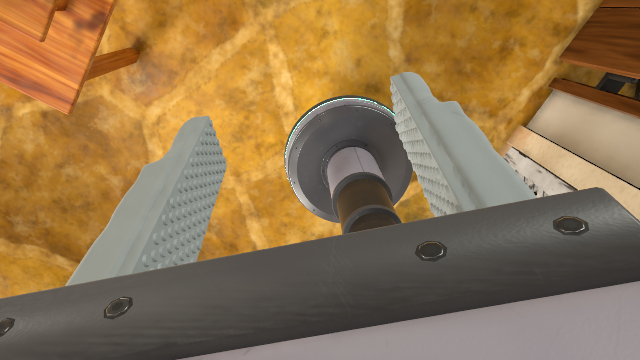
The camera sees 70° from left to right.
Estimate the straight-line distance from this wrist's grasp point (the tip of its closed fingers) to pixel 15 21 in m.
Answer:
0.907

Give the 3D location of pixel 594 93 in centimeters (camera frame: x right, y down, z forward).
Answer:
(86.2, -27.2, 142.4)

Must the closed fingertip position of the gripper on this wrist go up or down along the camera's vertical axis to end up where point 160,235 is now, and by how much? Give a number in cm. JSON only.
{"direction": "down", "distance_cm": 3.8}

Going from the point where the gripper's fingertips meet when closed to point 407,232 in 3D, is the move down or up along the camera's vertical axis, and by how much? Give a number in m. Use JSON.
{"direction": "down", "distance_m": 0.032}

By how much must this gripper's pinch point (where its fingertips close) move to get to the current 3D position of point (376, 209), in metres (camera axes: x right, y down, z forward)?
(0.133, 0.089, 0.833)

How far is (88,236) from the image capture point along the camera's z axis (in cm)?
180.2

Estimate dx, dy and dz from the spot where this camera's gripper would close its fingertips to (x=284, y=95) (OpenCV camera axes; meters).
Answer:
(-0.122, -0.282, 1.451)

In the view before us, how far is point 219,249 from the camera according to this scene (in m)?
1.850

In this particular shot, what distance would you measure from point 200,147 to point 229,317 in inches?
4.17

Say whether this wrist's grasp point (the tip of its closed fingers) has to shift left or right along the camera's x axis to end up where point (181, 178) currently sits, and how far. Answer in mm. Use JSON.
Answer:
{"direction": "left", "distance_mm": 36}

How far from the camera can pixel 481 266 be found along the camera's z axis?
0.210 feet

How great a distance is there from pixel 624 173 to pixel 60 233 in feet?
6.372

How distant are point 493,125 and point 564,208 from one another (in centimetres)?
176.7

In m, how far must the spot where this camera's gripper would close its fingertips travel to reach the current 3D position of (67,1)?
1.017

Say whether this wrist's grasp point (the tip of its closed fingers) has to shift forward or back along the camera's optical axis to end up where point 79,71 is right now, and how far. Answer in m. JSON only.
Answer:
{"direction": "forward", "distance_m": 0.850}

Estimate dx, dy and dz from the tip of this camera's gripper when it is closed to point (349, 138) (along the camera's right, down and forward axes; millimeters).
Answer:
(99, -107, 1240)

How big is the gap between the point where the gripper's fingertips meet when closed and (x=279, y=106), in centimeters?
149.2

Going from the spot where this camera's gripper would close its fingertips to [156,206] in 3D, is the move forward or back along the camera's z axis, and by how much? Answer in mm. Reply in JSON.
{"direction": "back", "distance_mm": 60}

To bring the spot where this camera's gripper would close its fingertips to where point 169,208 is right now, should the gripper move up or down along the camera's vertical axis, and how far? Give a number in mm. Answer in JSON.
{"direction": "down", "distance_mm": 31}

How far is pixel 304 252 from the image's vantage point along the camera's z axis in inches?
2.95
